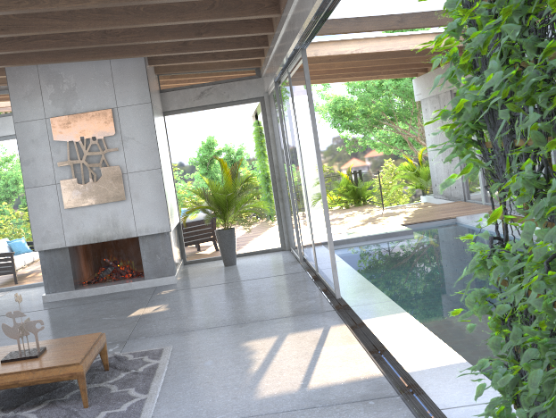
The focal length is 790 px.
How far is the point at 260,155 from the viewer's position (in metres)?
13.7

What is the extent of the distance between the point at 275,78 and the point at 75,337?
5.74m

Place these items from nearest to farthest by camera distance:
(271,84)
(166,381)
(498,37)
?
(498,37), (166,381), (271,84)

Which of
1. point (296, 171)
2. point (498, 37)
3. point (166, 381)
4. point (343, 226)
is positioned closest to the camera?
point (498, 37)

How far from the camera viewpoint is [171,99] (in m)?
13.5

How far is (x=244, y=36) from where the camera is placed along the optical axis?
982 cm

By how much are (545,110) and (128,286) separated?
397 inches

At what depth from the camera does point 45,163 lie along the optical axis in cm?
1137

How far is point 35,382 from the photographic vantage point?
5.70 m

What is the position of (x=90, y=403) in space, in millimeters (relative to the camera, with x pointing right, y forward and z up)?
(-1409, 5857, -1461)

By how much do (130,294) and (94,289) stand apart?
725 millimetres

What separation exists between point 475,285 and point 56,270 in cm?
611

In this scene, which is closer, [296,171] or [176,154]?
[296,171]

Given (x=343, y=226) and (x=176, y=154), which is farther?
(x=343, y=226)

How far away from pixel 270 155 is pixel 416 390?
346 inches

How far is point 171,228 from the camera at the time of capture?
38.4 feet

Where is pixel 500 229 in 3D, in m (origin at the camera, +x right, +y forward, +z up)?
(3.48, 12.82, -0.32)

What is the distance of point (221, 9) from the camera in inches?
335

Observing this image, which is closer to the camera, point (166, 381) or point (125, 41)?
point (166, 381)

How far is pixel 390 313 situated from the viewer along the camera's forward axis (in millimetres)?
7683

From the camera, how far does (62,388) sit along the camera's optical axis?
636 cm

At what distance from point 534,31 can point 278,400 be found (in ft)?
12.5

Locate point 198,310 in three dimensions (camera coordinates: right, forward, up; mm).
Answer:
(-926, 9167, -1179)
